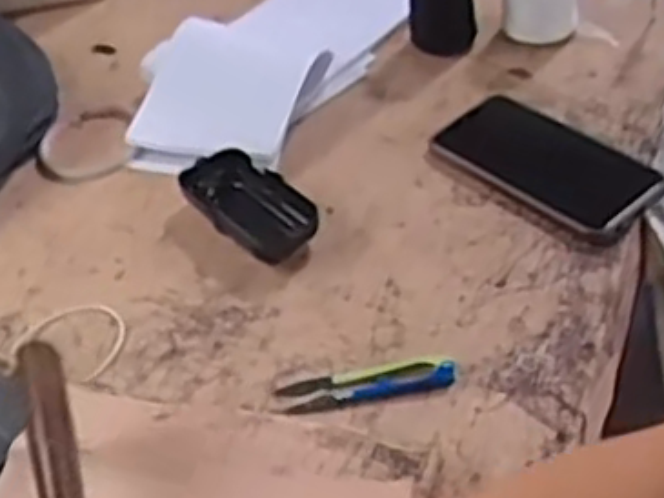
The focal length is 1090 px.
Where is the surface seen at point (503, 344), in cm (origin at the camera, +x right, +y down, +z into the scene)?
(9.8, 5.5, 62.2)

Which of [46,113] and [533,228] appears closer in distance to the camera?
[533,228]

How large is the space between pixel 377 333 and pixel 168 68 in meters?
0.29

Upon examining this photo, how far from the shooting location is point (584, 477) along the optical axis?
44.0 cm

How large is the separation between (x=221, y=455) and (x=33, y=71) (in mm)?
411

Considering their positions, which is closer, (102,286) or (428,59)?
(102,286)

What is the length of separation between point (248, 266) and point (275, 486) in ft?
0.60

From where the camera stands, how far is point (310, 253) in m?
0.70

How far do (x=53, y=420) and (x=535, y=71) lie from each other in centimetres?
46.3

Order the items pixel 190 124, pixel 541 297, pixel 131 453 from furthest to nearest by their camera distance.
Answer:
pixel 190 124 > pixel 541 297 > pixel 131 453

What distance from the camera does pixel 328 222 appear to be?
71.7 centimetres

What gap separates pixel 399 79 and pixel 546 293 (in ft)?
0.84

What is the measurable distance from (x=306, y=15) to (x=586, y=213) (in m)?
0.29

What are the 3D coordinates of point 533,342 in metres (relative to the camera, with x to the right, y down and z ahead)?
(0.115, 0.054, 0.619)

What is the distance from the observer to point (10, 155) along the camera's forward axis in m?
0.79

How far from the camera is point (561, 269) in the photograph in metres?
0.66

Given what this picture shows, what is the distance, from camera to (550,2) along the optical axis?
81.9 centimetres

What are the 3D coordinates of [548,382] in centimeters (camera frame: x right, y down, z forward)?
(12.0, 7.4, 59.9)

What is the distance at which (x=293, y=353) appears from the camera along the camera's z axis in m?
0.64

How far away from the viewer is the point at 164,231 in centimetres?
73.8

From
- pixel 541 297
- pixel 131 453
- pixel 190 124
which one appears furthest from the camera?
pixel 190 124

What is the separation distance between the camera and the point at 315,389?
2.022ft

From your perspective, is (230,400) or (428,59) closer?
(230,400)
